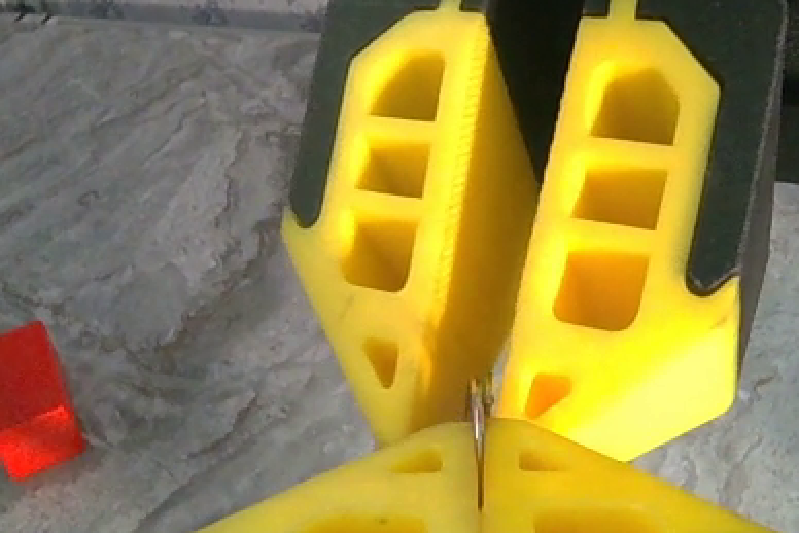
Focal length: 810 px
The red block at 33,431 lies to the gripper's left.
